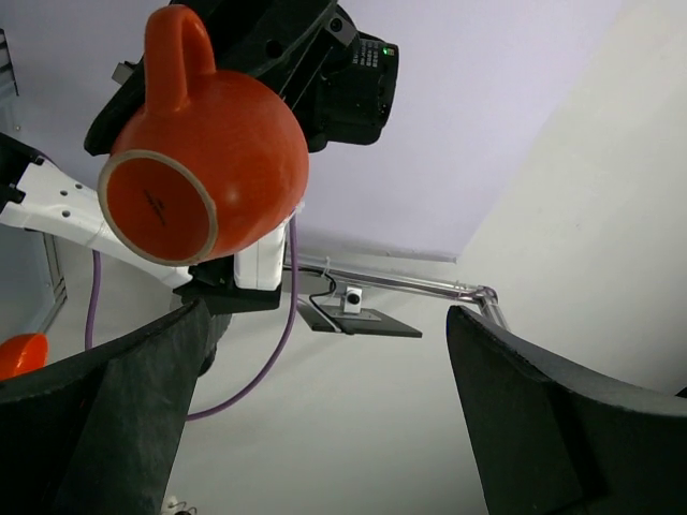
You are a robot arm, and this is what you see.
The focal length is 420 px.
What's the camera's distance to the cup @ <199, 161>? Measure in meters. -> Roughly 0.118 m from the viewpoint.
From the camera, how far is pixel <247, 442>? Measure in meters. -> I'd estimate 1.502 m.
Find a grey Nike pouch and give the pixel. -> No grey Nike pouch in view, so I can't say.
